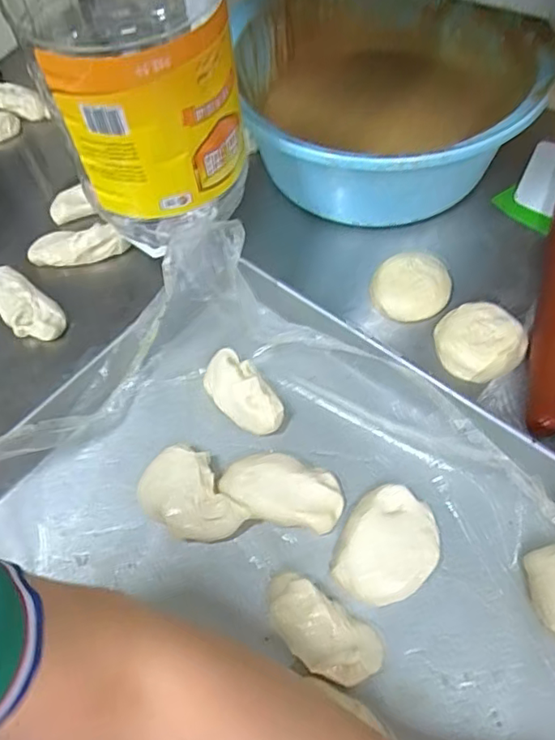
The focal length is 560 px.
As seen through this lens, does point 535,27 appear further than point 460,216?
No

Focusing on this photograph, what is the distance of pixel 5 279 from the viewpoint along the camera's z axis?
25.06 inches

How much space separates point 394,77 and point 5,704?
2.558 feet

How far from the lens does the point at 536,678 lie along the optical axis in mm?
407

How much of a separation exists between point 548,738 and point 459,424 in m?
0.233

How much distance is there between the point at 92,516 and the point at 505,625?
36.1 centimetres

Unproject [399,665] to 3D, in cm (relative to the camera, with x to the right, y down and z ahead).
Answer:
(9.4, 22.7, 42.0)

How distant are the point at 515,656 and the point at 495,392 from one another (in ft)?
0.714

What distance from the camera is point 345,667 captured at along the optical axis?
15.73 inches

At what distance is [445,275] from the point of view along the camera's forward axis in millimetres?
588

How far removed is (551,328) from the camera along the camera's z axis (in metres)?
0.546

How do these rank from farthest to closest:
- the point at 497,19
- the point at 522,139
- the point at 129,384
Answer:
the point at 522,139 > the point at 497,19 > the point at 129,384

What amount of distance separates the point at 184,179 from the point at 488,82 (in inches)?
16.84

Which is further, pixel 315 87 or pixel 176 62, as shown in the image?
pixel 315 87

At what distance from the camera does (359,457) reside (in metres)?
0.516

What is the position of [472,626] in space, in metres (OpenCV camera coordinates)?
(0.155, 0.205, 0.434)

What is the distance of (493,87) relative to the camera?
2.189ft

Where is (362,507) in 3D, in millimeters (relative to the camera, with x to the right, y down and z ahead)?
(72, 117, 471)

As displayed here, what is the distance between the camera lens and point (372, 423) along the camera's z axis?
1.701ft

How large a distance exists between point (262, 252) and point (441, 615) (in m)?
0.516

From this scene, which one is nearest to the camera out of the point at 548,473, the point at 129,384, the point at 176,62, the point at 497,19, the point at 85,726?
the point at 85,726

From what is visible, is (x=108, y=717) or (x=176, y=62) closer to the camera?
(x=108, y=717)

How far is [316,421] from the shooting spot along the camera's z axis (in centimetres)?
53.8
